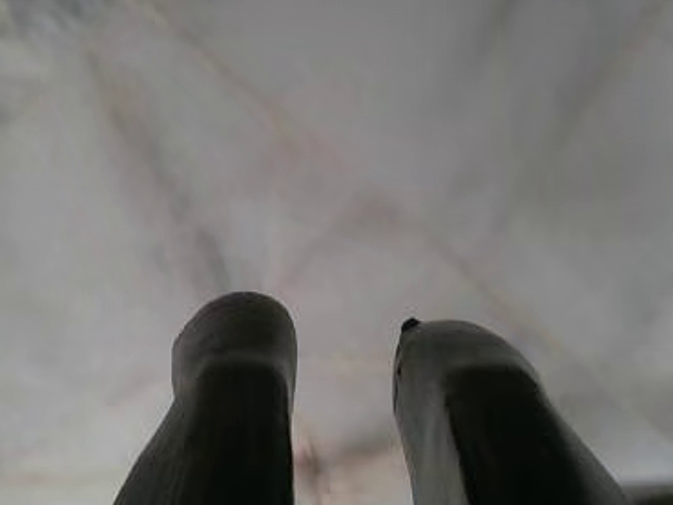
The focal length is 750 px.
Query: From this vantage point, how far off is the point at (x=619, y=341)? Reply in plain English.
Result: 24.5 in, roughly.
Query: From this vantage point, how far off is the point at (x=520, y=299)? Reply in plain English.
Result: 24.8 in, roughly.
Query: From this vantage point, how far off is the point at (x=542, y=57)? Reply in plain English.
Result: 25.3 in, roughly.
